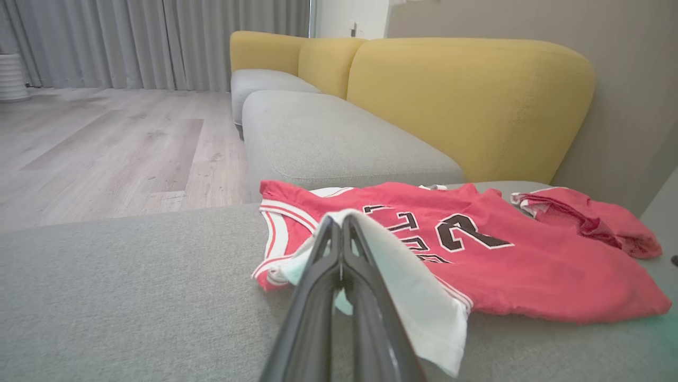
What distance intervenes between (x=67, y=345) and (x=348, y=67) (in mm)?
1654

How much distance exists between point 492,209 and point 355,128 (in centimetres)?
55.1

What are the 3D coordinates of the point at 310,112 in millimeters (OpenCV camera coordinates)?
(-106, -332, 950)

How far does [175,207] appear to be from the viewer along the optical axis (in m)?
0.955

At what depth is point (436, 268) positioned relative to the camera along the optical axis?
0.243 m

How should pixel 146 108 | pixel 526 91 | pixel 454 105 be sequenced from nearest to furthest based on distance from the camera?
pixel 526 91, pixel 454 105, pixel 146 108

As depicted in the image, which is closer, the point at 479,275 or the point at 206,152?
the point at 479,275

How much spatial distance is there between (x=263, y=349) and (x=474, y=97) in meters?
0.828

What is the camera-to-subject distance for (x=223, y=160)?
1366mm

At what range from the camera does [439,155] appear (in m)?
0.769

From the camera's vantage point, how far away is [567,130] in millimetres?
708

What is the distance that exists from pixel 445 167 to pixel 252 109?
0.803 meters

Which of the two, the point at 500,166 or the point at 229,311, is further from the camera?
the point at 500,166

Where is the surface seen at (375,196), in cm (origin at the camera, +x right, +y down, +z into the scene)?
(5.4, -1.0, 38.8)

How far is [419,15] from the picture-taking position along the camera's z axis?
1380mm

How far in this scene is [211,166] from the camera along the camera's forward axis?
4.237 feet

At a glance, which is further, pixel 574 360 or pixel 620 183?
pixel 620 183

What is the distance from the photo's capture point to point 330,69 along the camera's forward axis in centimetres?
172.0

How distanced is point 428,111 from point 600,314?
81.7 cm

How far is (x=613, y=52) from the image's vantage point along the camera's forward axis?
663 millimetres

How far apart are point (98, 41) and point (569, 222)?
152.00 inches

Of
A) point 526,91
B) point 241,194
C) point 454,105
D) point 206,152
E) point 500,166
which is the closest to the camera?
point 526,91

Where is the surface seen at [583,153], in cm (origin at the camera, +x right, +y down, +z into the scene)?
(73.4, -14.9, 75.0)
